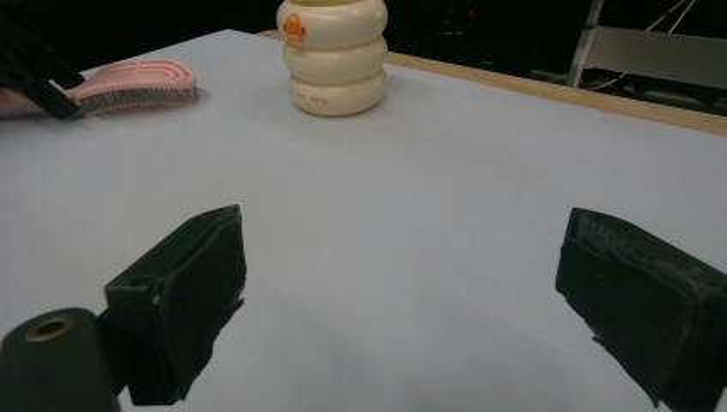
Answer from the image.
In terms of distance to the camera, between the spot at (398, 356) and the spot at (201, 199) the larger belongs to the spot at (201, 199).
